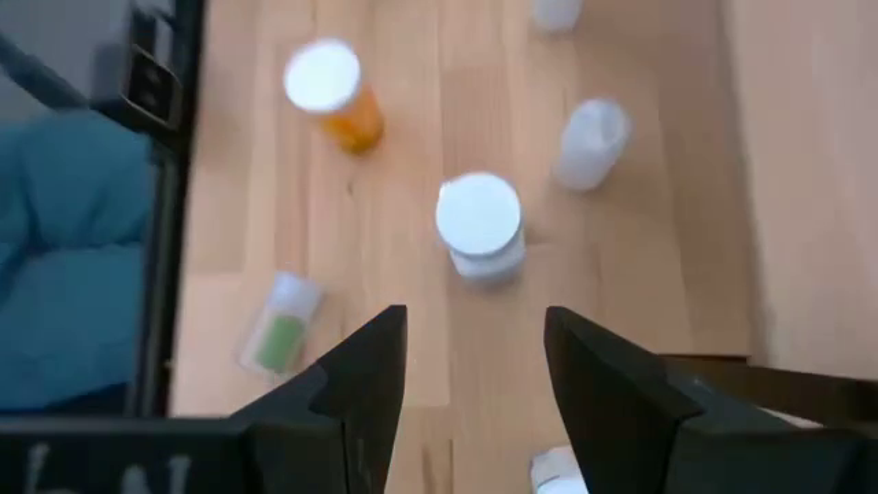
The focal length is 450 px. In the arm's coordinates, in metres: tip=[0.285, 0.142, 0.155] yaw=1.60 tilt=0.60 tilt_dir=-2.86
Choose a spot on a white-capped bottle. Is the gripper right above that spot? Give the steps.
White-capped bottle: at (479, 225)
Where the gripper would land: (503, 337)
Gap right in the picture ≈ -0.007 m
Gap up in the picture ≈ 0.048 m
Picture right, in the arm's axes = (cos(yaw), sin(yaw)) = (cos(1.60), sin(1.60)) = (-0.029, 1.000)
Picture up, in the arm's axes = (-sin(yaw), cos(yaw)) = (-1.000, -0.029)
Move = gap right × picture right + gap up × picture up = -0.007 × (-0.029, 1.000) + 0.048 × (-1.000, -0.029) = (-0.048, -0.008) m
New position = tip + move = (0.285, 0.142) + (-0.048, -0.008) = (0.237, 0.134) m
Length of the move = √((-0.048)² + (-0.008)²) = 0.049 m
Lined up (within 0.02 m)? 0.049 ≥ 0.02, so no
